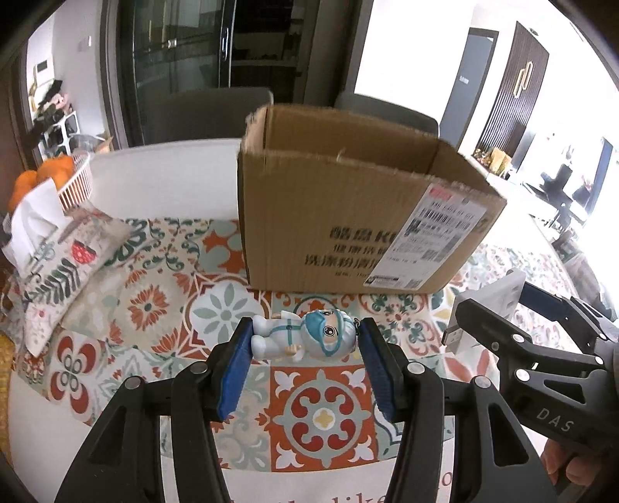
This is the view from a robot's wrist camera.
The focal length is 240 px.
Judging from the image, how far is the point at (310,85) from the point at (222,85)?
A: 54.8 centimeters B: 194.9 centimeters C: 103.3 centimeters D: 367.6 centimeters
A

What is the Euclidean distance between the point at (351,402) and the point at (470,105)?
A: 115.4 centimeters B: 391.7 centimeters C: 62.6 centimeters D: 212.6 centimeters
B

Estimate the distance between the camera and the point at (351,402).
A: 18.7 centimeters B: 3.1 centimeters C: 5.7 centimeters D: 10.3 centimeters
A

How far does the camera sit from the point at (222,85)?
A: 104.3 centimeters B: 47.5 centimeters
A

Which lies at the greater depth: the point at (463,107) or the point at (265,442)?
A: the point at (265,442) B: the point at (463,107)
B

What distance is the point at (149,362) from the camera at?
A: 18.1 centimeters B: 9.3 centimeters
A

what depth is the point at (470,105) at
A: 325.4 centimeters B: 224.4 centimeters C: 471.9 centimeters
B

